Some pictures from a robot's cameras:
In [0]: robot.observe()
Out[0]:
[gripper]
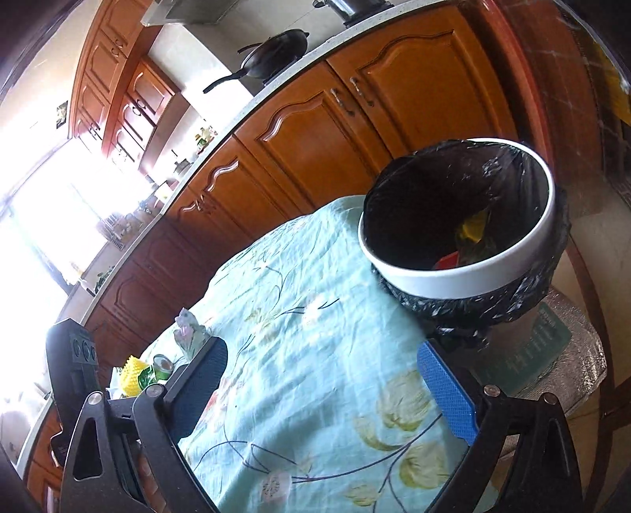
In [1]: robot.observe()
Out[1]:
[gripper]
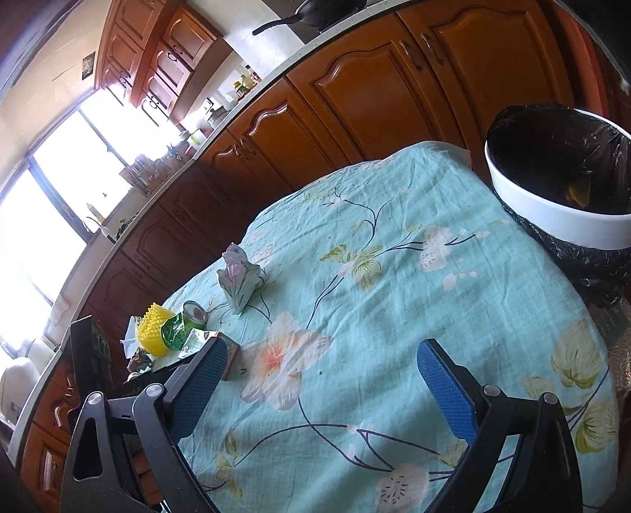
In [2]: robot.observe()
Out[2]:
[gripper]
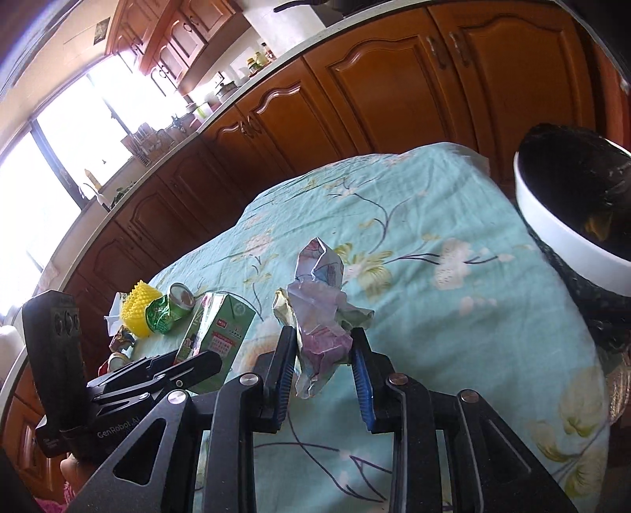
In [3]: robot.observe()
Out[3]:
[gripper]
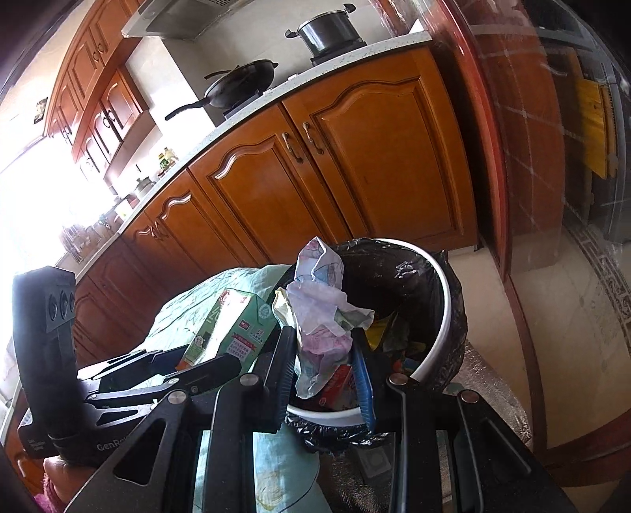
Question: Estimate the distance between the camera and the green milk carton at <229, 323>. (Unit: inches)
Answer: ~6.1in

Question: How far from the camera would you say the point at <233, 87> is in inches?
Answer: ~27.8in

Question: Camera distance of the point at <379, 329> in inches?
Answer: ~10.2in

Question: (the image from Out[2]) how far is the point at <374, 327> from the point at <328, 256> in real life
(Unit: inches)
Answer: ~2.4in

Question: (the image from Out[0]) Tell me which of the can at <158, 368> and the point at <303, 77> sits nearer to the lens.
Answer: the can at <158, 368>

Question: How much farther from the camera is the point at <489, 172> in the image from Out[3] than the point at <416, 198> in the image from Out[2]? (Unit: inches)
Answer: 13.6in

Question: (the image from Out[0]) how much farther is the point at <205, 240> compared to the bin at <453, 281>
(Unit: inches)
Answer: ~49.6in

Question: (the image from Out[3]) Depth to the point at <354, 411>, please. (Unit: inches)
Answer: ~5.7in

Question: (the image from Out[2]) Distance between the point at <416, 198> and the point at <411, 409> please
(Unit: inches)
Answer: ~8.7in

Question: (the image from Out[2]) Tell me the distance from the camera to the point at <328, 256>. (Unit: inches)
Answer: ~6.1in

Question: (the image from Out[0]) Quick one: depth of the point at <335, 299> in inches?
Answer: ~9.4in

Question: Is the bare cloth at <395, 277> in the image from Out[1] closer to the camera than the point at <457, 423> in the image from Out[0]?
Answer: no

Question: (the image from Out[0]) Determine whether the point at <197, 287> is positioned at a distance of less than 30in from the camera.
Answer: no

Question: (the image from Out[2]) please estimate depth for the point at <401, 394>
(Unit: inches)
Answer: ~2.8in

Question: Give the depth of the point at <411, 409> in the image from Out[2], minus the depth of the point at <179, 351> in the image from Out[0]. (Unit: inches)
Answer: -14.0in

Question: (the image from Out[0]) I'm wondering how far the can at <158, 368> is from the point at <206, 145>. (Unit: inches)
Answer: ~59.7in

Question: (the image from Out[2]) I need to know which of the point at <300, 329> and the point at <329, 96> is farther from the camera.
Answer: the point at <329, 96>

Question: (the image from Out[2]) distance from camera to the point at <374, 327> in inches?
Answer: ~6.5in

